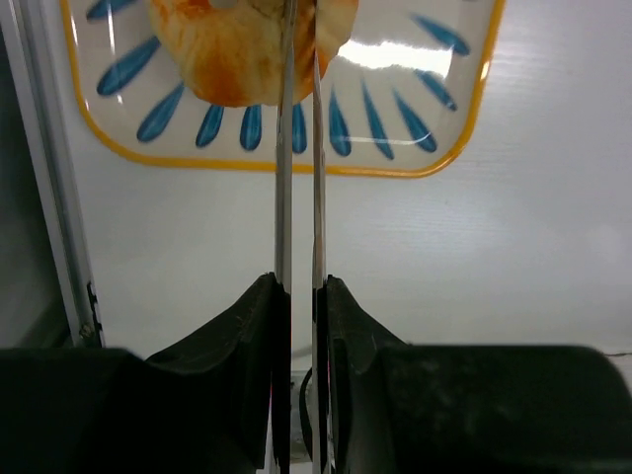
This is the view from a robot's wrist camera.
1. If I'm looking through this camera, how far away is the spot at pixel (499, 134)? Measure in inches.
12.0 inches
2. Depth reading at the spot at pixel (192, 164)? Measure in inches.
10.8 inches
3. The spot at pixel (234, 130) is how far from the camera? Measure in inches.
10.6 inches
